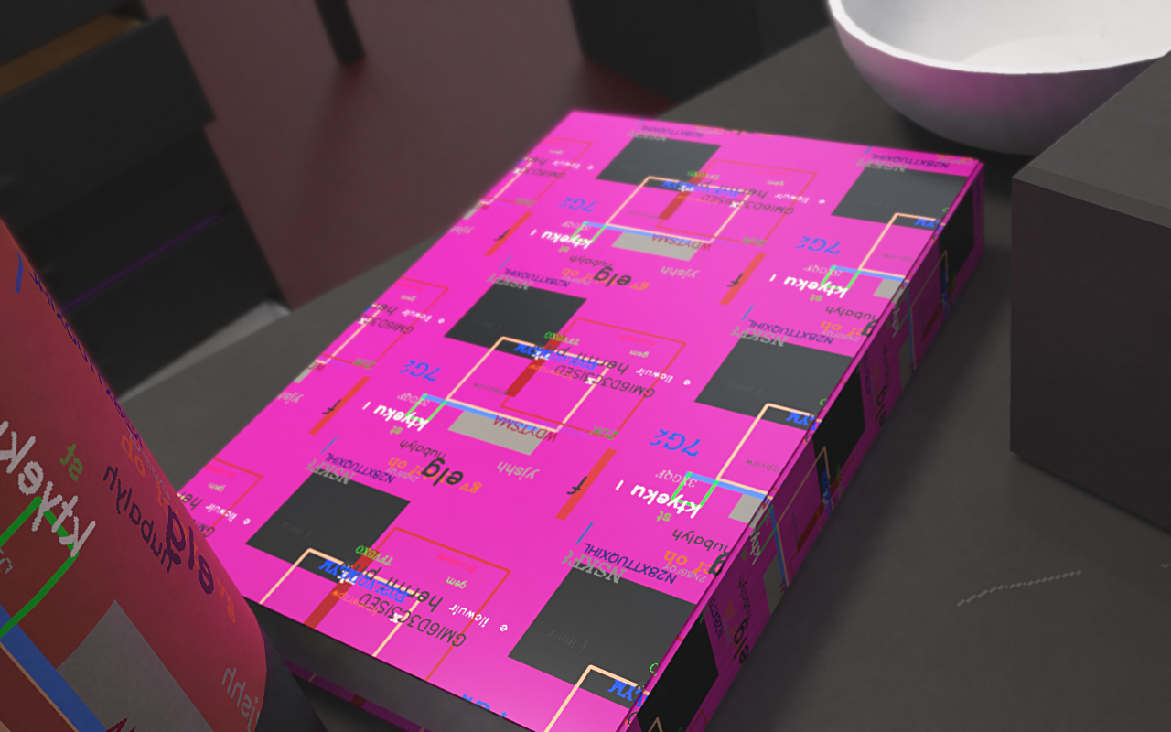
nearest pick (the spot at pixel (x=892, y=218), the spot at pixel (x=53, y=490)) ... The spot at pixel (x=53, y=490)
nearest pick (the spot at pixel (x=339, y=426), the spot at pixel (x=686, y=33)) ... The spot at pixel (x=339, y=426)
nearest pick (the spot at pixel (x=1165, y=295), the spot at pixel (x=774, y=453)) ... The spot at pixel (x=1165, y=295)
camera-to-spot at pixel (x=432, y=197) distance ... 2056mm
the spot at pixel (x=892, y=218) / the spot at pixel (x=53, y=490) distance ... 198mm
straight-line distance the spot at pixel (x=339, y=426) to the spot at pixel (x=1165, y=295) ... 170mm
